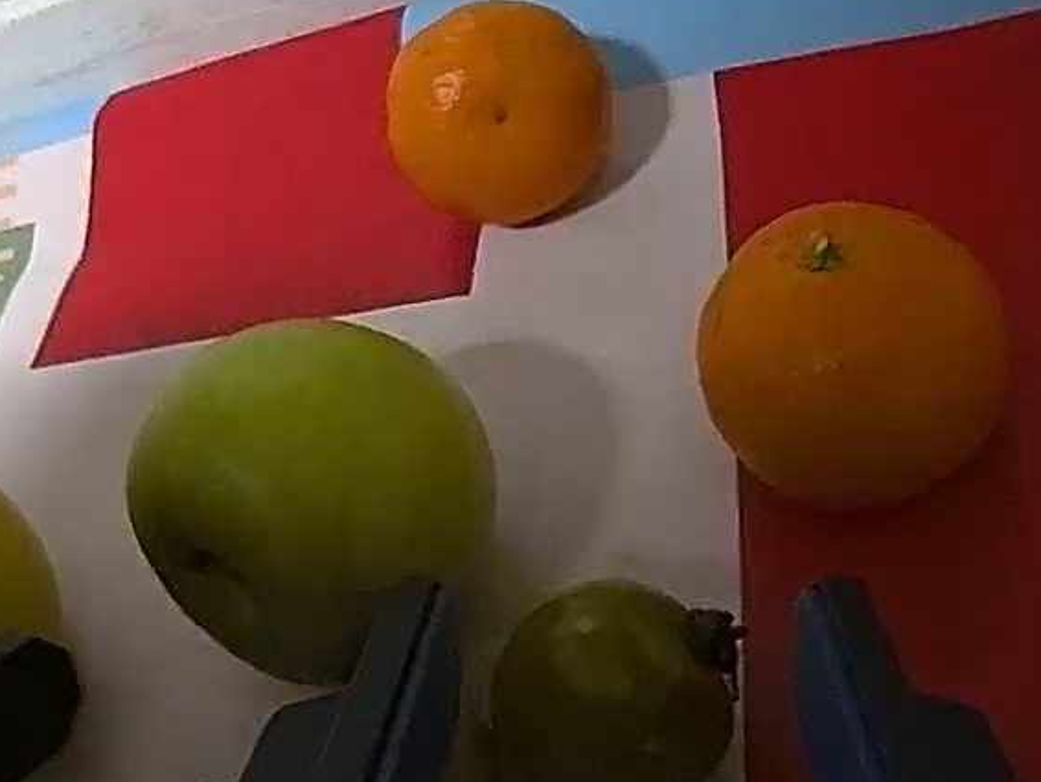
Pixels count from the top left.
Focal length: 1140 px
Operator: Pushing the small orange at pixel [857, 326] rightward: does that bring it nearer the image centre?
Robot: no
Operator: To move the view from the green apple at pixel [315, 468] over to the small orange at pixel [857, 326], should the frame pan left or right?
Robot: right
